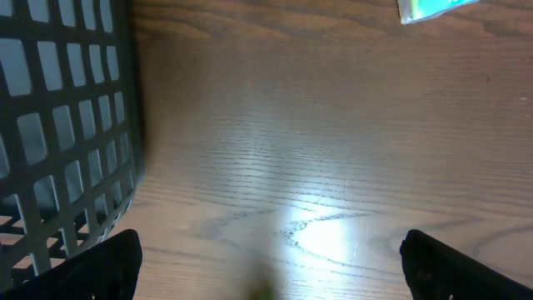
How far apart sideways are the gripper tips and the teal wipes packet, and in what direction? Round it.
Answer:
About 0.11m to the right, I think.
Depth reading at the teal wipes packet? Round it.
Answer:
Depth: 0.21m.
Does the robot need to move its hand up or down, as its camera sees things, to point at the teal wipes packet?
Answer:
It has to go up to point at the teal wipes packet.
